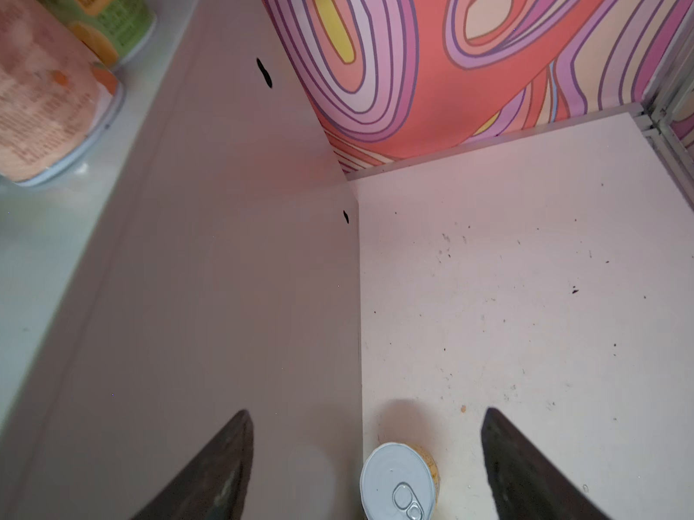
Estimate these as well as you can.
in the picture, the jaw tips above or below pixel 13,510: above
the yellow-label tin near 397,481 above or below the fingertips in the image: below
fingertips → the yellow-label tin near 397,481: 26 cm
